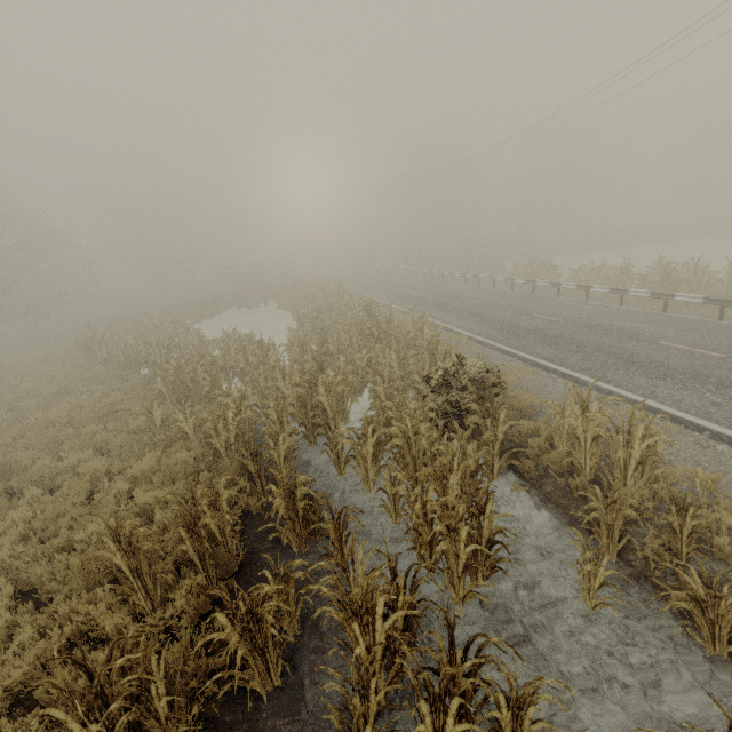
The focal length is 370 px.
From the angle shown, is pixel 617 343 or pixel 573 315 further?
pixel 573 315

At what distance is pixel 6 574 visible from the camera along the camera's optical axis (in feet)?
21.2

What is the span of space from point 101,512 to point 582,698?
8.08 metres

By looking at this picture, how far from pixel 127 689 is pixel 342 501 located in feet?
14.7

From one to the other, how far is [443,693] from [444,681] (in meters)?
0.18

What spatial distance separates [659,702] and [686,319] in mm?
14266

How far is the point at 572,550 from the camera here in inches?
225

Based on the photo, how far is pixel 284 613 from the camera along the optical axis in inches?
185

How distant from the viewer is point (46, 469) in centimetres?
898

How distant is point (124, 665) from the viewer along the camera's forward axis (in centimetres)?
332

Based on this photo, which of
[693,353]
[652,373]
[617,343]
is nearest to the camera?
[652,373]

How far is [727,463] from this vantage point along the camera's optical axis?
6.60 m

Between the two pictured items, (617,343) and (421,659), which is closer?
(421,659)

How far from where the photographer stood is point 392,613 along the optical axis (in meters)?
3.97

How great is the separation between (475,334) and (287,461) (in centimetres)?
1033

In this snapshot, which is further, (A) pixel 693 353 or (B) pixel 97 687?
(A) pixel 693 353

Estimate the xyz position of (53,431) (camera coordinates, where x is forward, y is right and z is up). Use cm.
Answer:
(1223, -1046, -220)

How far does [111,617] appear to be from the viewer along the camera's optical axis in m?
5.19

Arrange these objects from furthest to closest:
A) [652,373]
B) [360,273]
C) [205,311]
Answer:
1. [360,273]
2. [205,311]
3. [652,373]

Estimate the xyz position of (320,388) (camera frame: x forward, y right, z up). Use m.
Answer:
(9.16, -1.13, -0.56)

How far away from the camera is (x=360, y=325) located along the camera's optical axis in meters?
15.1

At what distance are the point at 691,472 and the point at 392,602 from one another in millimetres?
6120
